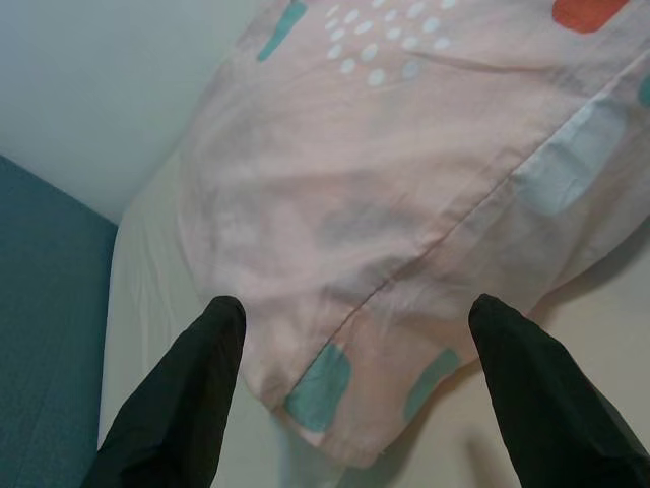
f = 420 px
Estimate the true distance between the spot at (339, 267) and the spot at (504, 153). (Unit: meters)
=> About 0.068 m.
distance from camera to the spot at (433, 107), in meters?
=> It's roughly 0.156 m from the lens.
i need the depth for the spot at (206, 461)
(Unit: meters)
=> About 0.076 m.
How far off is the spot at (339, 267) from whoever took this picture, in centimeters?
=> Around 15.1 cm.
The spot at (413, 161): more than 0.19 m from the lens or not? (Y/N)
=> N
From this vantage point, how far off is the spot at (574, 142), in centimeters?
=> About 13.1 cm.
